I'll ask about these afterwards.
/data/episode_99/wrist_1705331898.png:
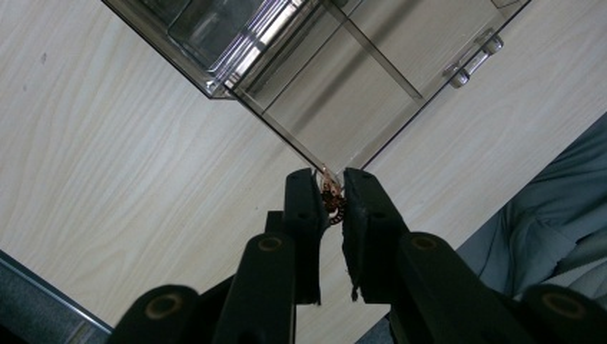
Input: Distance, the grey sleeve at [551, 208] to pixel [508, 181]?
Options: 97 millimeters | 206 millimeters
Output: 97 millimeters
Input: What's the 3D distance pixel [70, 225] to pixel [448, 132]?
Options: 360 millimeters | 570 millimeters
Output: 360 millimeters
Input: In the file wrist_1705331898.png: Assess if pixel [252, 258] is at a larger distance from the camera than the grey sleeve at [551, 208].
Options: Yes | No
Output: No
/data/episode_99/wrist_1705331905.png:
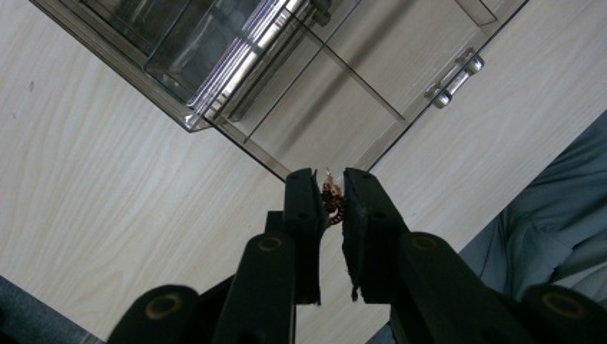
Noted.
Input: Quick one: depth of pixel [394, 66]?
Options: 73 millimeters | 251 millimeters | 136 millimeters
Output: 251 millimeters
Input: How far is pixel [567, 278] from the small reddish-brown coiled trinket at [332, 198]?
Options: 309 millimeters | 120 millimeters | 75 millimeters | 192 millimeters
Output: 309 millimeters
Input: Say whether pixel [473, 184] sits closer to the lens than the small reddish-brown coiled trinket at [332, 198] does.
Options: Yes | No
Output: No
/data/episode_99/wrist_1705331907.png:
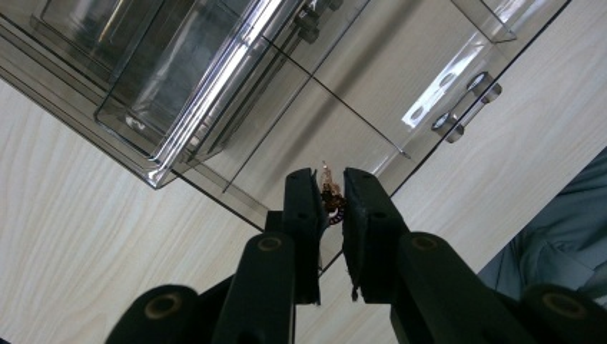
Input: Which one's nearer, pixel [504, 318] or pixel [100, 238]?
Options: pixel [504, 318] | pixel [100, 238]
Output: pixel [504, 318]
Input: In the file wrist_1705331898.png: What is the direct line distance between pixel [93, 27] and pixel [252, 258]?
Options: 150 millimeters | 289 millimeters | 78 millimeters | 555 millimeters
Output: 289 millimeters
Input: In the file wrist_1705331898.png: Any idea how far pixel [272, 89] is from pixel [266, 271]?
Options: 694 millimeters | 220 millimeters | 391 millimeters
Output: 220 millimeters
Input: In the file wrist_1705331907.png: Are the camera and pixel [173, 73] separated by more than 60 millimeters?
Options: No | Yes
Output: Yes
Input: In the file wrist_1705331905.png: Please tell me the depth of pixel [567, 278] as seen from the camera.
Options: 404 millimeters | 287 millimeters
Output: 287 millimeters
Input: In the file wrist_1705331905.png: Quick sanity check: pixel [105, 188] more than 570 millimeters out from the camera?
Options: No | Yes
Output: No
